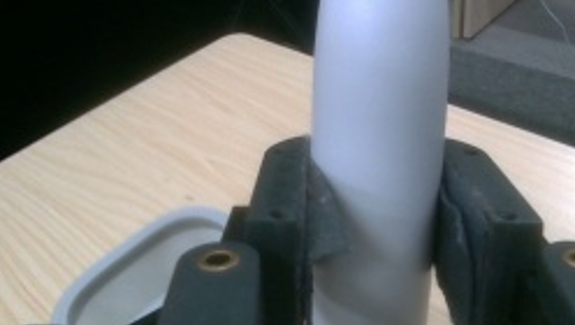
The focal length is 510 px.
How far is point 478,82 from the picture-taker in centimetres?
185.4

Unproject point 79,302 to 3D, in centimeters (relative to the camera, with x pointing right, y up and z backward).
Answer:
(-7.8, -5.3, -19.8)

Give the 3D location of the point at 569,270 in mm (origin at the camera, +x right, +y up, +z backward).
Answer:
(38, -14, -65)

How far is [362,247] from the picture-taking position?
0.09m

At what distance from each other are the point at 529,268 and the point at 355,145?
0.108ft

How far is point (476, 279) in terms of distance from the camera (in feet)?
0.25

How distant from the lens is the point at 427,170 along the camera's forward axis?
0.288 ft

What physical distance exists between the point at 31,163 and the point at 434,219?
452mm

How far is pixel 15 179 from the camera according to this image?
0.45 meters

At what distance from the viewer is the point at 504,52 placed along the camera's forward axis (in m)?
1.85

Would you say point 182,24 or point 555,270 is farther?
point 182,24

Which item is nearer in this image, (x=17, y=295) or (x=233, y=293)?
(x=233, y=293)

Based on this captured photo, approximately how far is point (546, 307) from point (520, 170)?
13.15 inches

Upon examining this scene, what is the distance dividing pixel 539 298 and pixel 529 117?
187.5 cm

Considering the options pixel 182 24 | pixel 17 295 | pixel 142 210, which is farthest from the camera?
pixel 182 24

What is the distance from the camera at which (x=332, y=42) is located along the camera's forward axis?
0.278ft

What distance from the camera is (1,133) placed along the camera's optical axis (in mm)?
758

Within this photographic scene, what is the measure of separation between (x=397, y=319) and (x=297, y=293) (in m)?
0.03

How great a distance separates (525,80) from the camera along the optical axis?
1.74 metres

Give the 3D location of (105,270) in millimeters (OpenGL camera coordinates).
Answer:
(-72, -43, -207)

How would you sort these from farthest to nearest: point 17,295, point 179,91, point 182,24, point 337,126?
point 182,24 → point 179,91 → point 17,295 → point 337,126

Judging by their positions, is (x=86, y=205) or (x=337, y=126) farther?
(x=86, y=205)
